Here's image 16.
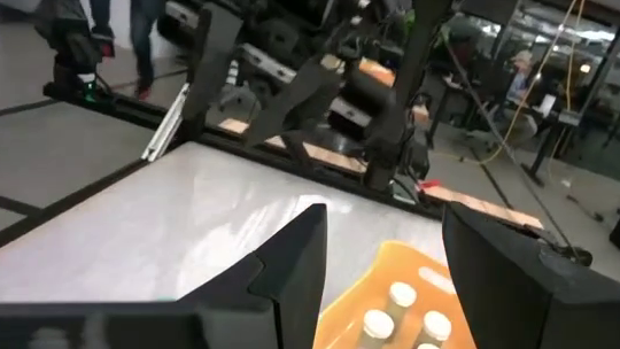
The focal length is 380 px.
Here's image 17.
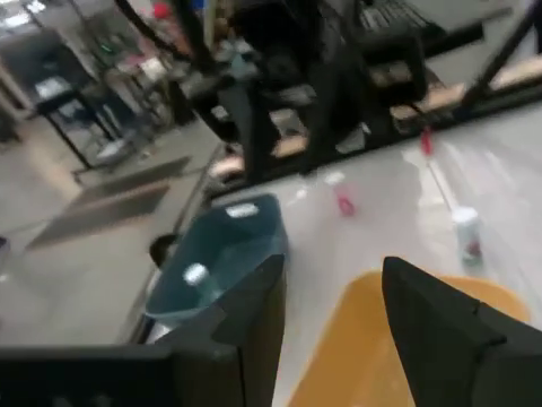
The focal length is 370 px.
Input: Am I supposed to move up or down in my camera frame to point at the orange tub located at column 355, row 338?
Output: Down
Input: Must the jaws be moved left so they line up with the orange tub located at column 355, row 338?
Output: No
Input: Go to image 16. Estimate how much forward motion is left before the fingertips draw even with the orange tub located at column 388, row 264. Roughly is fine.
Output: 257 mm
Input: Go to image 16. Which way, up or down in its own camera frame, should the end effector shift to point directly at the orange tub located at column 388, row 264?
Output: Down
